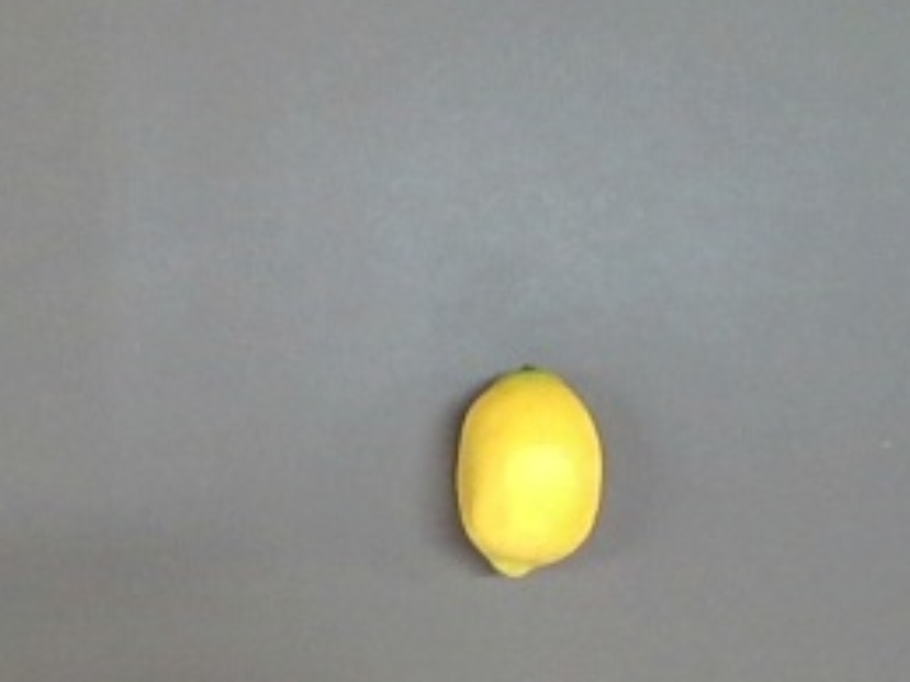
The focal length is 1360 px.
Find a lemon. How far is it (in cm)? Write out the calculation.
Pixel: (530, 456)
Opposite edges: (528, 368), (528, 571)
Size in pixels = 571 - 368 = 203 px
Physical size ≈ 8.8 cm
Depth = focal length · physical size / size in pixels = 1360 · 8.8 / 203 = 59.0 cm
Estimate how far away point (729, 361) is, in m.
0.63
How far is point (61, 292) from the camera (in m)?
0.62
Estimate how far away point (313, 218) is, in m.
0.62
